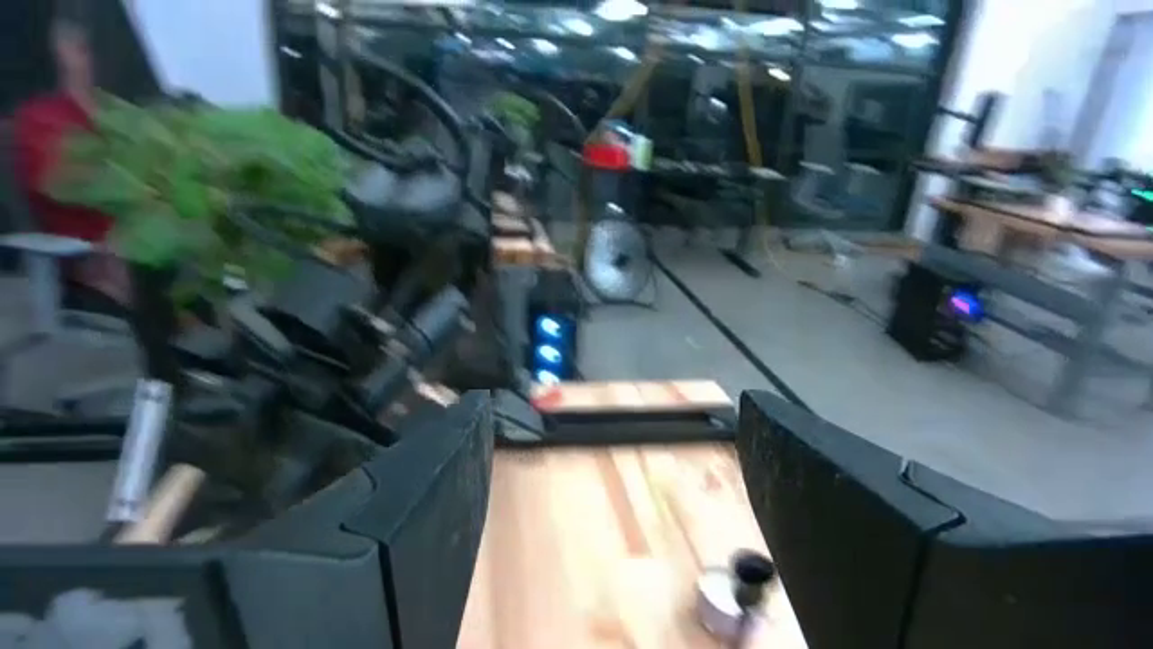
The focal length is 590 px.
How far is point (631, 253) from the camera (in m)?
3.61
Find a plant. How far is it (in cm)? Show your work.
Position in the image: (173, 161)
Opposite edges: (193, 294), (209, 107)
Apparent size = √((209 − 193)² + (294 − 107)²) = 188 px
True size ≈ 16.3 cm
Distance = focal length × true size ÷ apparent size = 590 × 16.3 ÷ 188 = 51.2 cm
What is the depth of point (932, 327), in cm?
323.9
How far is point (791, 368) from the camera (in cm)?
312.9
